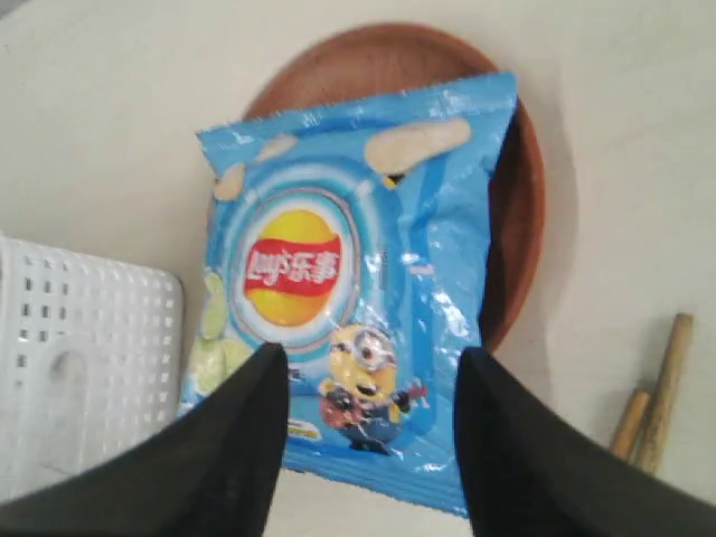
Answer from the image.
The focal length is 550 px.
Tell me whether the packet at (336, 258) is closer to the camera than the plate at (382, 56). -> yep
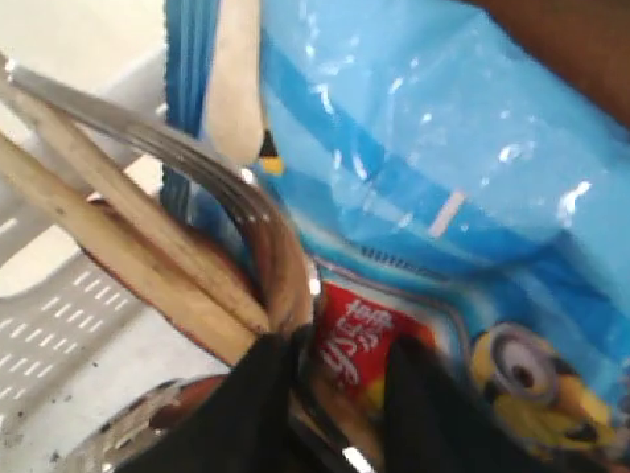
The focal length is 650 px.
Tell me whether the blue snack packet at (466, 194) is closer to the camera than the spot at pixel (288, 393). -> yep
